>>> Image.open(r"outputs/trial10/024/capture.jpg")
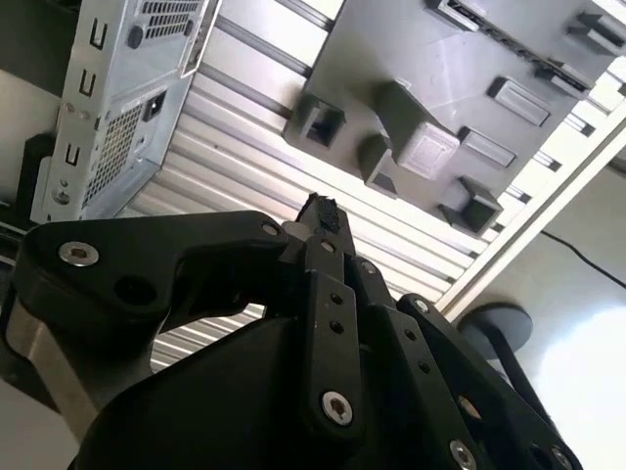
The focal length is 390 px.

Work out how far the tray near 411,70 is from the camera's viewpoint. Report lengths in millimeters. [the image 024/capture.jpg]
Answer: 320
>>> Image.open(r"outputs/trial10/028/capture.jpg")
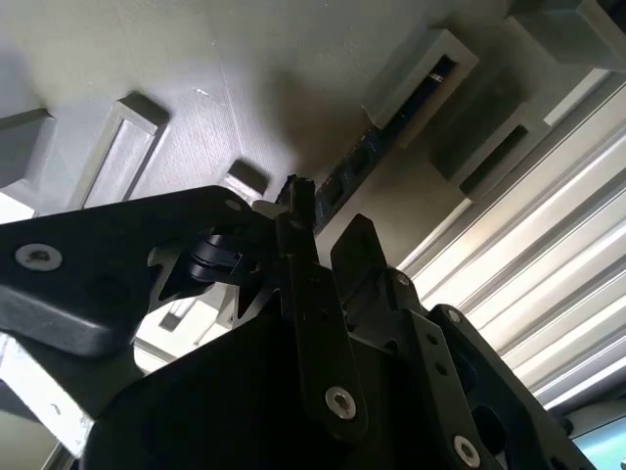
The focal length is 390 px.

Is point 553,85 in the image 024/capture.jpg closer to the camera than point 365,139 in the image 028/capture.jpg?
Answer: No
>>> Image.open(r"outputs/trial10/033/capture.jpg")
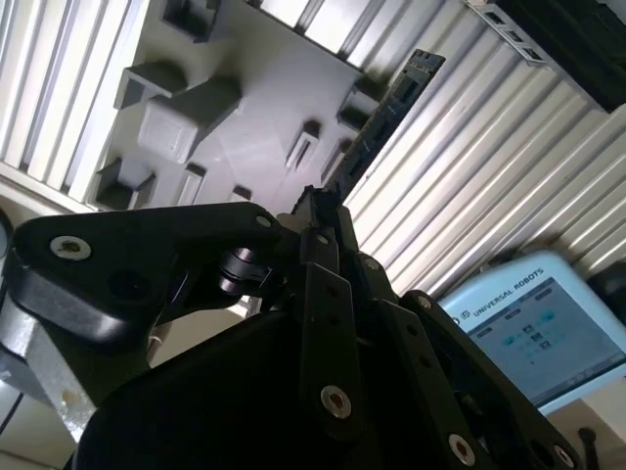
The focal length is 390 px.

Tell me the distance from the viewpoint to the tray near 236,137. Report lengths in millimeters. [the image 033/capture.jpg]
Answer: 342
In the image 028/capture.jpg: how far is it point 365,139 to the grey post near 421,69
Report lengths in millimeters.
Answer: 34
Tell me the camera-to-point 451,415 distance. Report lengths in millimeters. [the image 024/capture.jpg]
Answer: 71
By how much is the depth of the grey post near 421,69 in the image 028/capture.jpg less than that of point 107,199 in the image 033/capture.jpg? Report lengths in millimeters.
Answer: 222
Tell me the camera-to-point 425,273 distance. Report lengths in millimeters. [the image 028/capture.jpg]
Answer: 193
